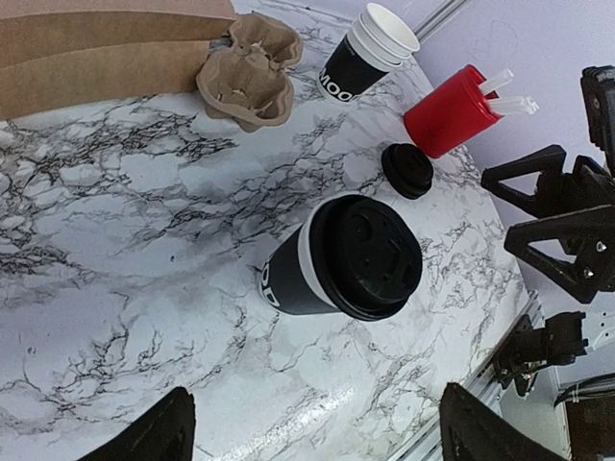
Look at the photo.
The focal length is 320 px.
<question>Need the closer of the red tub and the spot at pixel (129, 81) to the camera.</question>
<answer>The spot at pixel (129, 81)</answer>
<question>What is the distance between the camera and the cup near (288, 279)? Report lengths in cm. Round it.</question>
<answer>23 centimeters</answer>
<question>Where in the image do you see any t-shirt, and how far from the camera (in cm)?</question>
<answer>No t-shirt in view</answer>
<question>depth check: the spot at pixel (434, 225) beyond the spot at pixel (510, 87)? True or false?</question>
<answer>False</answer>
